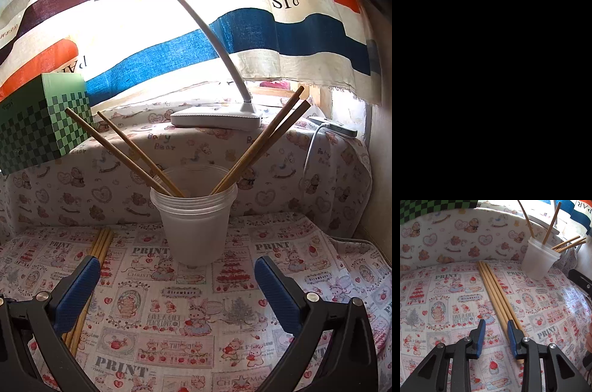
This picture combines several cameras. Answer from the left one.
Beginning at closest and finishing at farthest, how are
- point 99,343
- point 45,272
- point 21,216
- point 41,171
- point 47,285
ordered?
point 99,343 → point 47,285 → point 45,272 → point 41,171 → point 21,216

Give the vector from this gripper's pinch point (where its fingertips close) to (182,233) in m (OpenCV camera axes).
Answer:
(-0.003, -0.001, 0.068)

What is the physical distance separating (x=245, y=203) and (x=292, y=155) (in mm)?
109

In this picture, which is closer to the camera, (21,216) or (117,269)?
(117,269)

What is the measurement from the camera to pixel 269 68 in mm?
183

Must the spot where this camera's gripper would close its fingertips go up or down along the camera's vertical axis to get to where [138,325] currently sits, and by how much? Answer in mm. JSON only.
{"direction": "down", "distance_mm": 92}

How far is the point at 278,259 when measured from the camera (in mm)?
221

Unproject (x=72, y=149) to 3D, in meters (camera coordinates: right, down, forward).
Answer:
(-0.189, -0.076, 0.236)

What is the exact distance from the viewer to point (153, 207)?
0.29m

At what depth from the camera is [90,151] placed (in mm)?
232

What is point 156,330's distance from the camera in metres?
0.15

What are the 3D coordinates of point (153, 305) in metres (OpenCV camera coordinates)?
(-0.045, 0.120, 0.174)

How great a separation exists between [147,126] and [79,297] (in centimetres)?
28.5

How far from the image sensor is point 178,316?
6.37 inches

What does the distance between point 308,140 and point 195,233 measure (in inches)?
8.65

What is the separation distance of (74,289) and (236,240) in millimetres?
230

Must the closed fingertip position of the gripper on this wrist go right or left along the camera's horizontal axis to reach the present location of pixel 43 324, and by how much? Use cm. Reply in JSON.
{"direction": "left", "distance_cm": 4.3}

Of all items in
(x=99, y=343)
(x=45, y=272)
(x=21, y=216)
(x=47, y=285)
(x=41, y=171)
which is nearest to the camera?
(x=99, y=343)

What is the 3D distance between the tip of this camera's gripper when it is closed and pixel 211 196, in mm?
65

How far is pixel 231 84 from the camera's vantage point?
0.30 m

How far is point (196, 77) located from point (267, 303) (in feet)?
1.17

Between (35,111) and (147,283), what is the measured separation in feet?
0.93

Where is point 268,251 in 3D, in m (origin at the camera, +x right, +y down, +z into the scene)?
(0.103, 0.075, 0.237)

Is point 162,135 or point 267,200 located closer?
point 162,135

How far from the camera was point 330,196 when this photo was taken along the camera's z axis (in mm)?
268

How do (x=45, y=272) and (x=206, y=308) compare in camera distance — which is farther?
(x=45, y=272)

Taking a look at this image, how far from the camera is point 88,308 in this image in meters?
0.16
